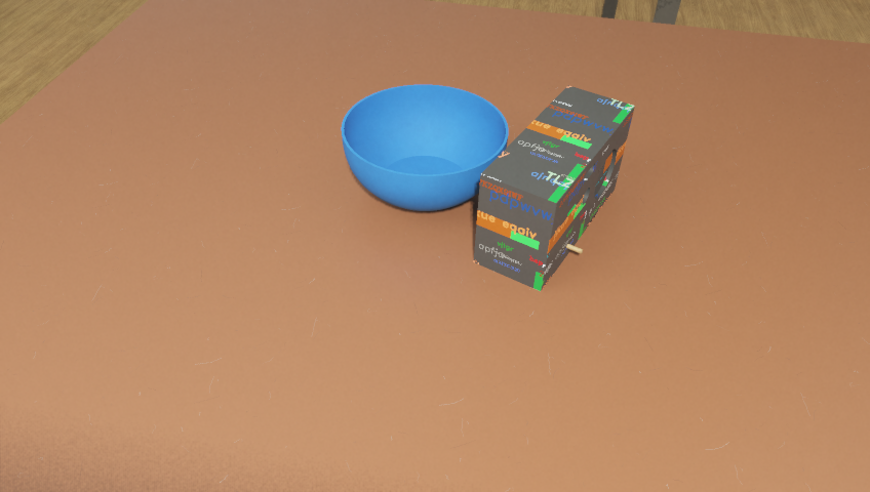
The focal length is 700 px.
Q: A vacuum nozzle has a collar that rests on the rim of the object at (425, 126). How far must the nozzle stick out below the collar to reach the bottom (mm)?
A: 62
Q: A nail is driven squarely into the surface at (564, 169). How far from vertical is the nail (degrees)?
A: 0
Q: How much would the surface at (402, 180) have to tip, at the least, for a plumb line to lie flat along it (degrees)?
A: 2
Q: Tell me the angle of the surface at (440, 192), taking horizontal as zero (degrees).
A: 80
